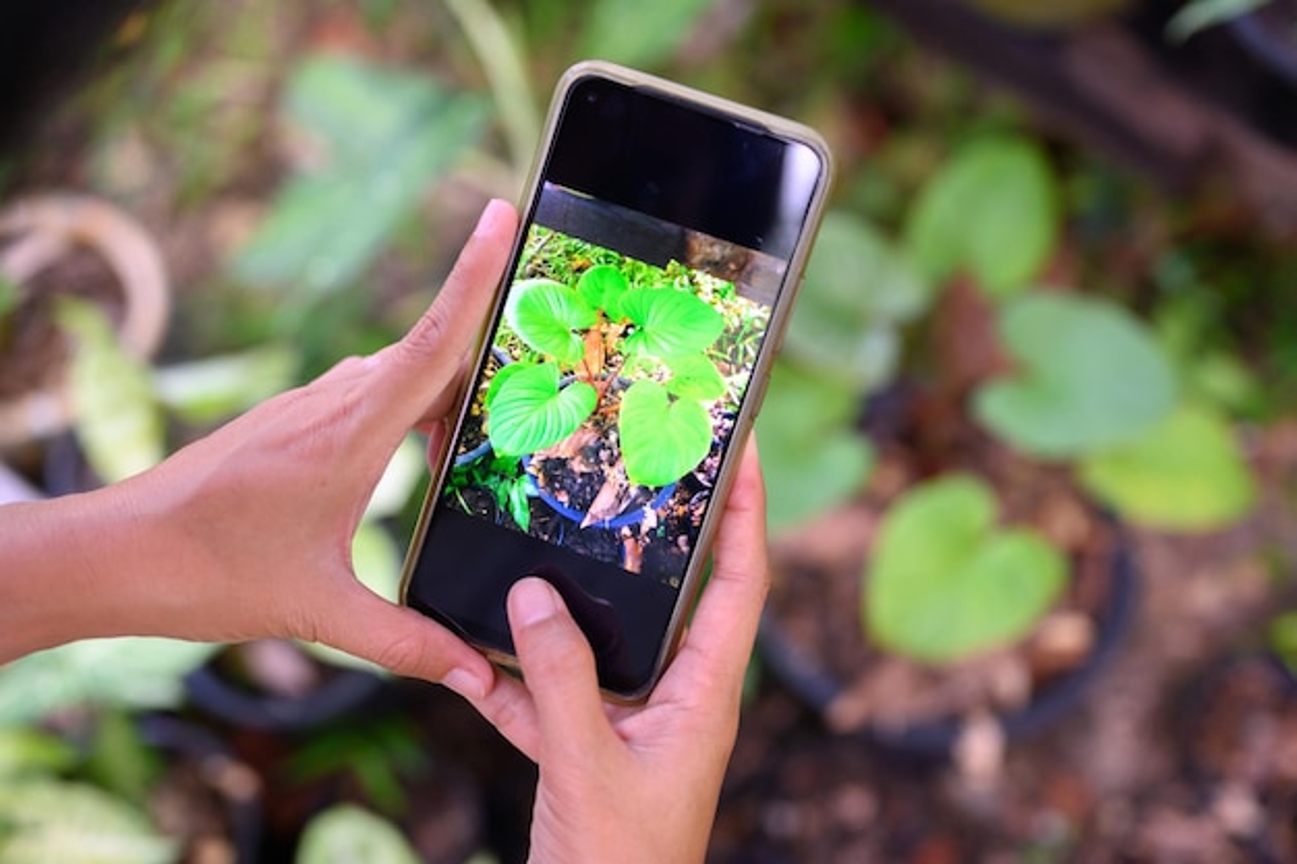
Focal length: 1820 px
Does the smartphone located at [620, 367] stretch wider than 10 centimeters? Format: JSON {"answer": false}
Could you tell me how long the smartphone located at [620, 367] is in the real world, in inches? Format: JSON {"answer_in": 6.0}
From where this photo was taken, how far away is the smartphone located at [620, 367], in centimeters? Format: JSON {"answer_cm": 46.5}
